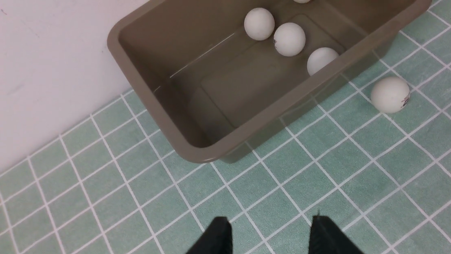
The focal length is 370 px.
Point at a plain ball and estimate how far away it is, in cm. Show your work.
Location: (259, 20)
Edge pixels: (244, 24), (274, 24)
Size in the image = 274 - 244 = 30 px
True size ~ 4.0 cm
Distance = focal length * true size / size in the image = 370 * 4.0 / 30 = 49.3 cm
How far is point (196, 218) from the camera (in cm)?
40.7
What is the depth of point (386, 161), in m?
0.396
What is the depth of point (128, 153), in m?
0.462
